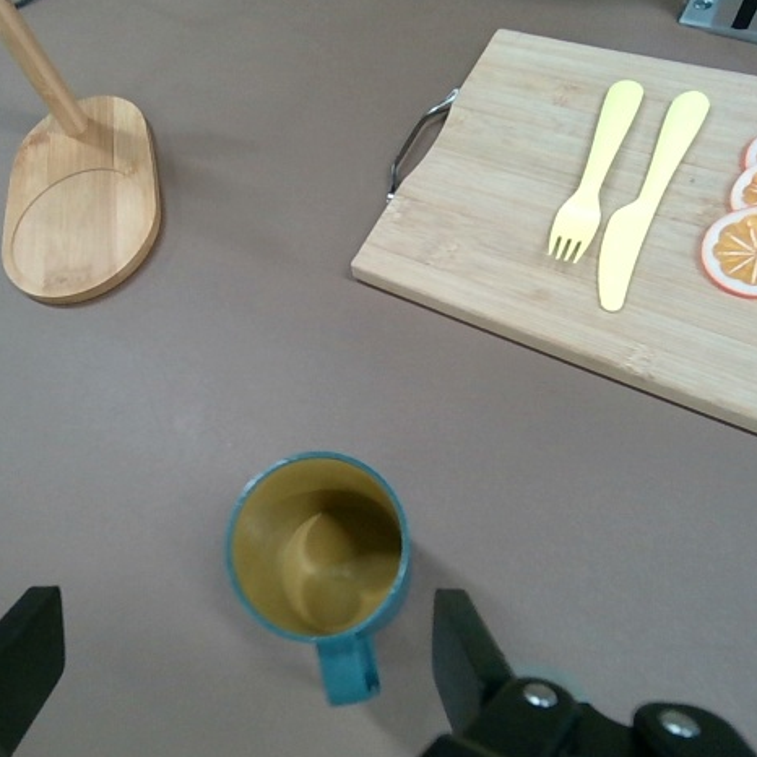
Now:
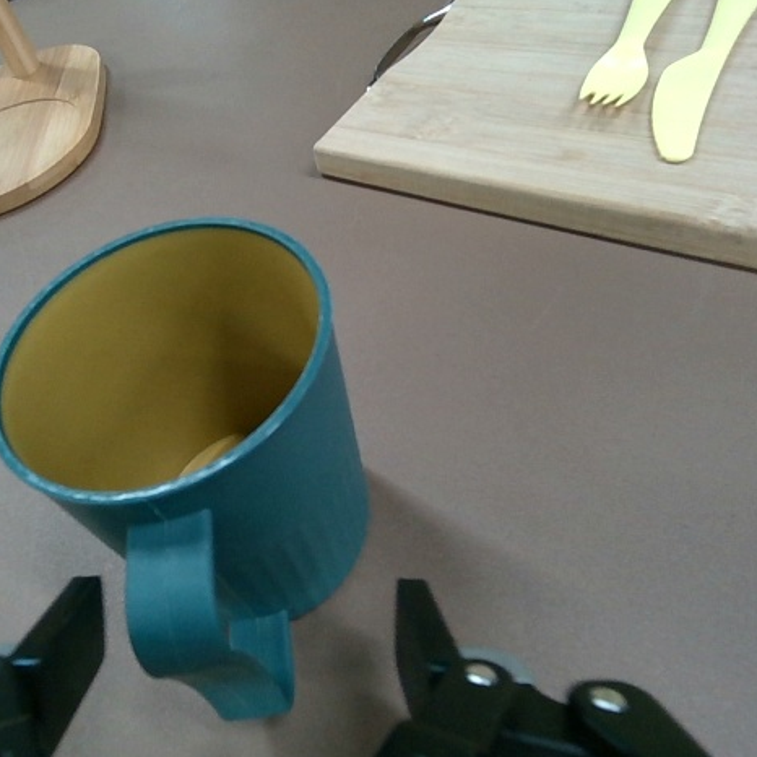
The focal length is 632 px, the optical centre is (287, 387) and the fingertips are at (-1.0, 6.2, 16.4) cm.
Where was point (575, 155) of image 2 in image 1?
[544, 295]
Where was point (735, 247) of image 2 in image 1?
[641, 383]
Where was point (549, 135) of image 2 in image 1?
[527, 272]
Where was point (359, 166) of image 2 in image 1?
[387, 284]
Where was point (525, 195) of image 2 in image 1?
[508, 328]
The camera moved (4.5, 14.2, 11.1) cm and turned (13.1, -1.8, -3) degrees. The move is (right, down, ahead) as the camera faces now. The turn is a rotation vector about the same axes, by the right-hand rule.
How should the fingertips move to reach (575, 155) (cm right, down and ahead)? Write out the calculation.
Same point in image 1: (544, 295)
Lens distortion: small
Corrected for the turn = (544, 295) rotated by (-13.1, 1.8, 3) degrees = (567, 454)
Shift in y = 454 - 155 = 299 px
Pixels from centre = 454 - 387 = 67 px
Depth = (focal length * move down - pixels from centre * move ahead) / shift = (632 * 14.2 - 67 * 11.1) / 299 = (8974.4 - 743.7) / 299 = 8230.7 / 299 = 27.5 cm
Right of the camera ~ 12.7 cm
Down from the camera ~ -10.2 cm
From the fingertips = (right, down, depth) - fingertips = (12.7, -10.2, 27.5) - (-1.0, 6.2, 16.4) = (13.7, -16.4, 11.1) cm
Would the fingertips close on that exact spot? no
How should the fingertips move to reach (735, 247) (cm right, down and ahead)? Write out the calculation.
Same point in image 1: (641, 383)
Lens distortion: small
Corrected for the turn = (641, 383) rotated by (-13.1, 1.8, 3) degrees = (674, 551)
Shift in y = 551 - 247 = 304 px
Pixels from centre = 551 - 387 = 164 px
Depth = (focal length * move down - pixels from centre * move ahead) / shift = (632 * 14.2 - 164 * 11.1) / 304 = (8974.4 - 1820.4) / 304 = 7154 / 304 = 23.5 cm
Right of the camera = (x - centre x) * depth / focal length = (735 - 287) * 23.5 / 632 = 16.7 cm
Down from the camera = (y - centre y) * depth / focal length = (247 - 387) * 23.5 / 632 = -5.2 cm
From the fingertips = (right, down, depth) - fingertips = (16.7, -5.2, 23.5) - (-1.0, 6.2, 16.4) = (17.7, -11.4, 7.1) cm
Would the fingertips close on that exact spot? no
